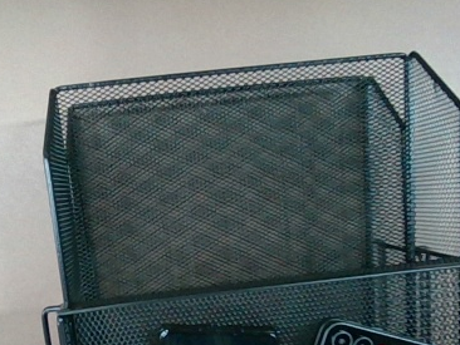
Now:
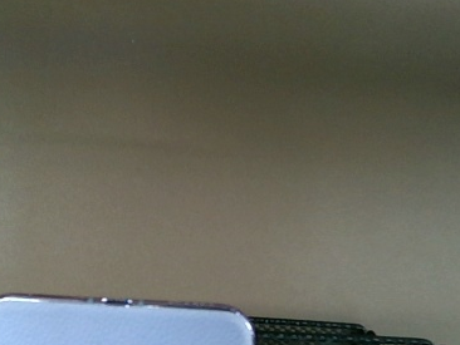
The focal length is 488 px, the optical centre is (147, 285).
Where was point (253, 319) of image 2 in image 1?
[287, 83]
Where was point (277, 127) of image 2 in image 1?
out of view
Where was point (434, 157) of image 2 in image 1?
out of view
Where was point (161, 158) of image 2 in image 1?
out of view
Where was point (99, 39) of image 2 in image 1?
out of view
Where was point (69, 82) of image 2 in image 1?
out of view
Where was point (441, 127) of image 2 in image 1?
out of view
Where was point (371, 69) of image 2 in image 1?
out of view
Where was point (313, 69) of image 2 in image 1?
out of view
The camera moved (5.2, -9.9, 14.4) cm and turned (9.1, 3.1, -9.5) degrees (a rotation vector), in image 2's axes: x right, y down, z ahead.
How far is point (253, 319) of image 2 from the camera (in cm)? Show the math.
In image 1: (287, 83)
Lens distortion: small
With the camera's turn undone = (287, 83) rotated by (-9.1, -3.1, 9.5) degrees = (276, 192)
Shift in y = 192 - 319 = -127 px
Pixels from centre = 192 - 285 = -93 px
Depth = (focal length · move down - pixels from centre · move ahead) / shift = (488 · (-9.9) - (-93) · 14.4) / (-127) = (-4831.2 - (-1339.2)) / (-127) = -3492 / (-127) = 27.5 cm
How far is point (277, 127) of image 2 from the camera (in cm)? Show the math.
In image 1: out of view, so can't triangulate
Estimated depth ≈ 27.2 cm
